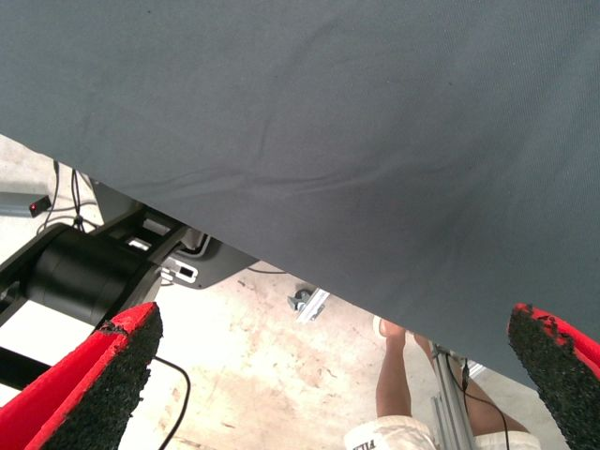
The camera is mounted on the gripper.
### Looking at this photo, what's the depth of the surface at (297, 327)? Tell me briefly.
1341 millimetres, roughly.

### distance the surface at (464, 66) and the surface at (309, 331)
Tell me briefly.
The distance is about 1249 millimetres.

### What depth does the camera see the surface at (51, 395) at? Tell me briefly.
Close to 64 millimetres.

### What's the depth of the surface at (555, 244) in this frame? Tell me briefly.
The surface at (555, 244) sits about 255 millimetres away.

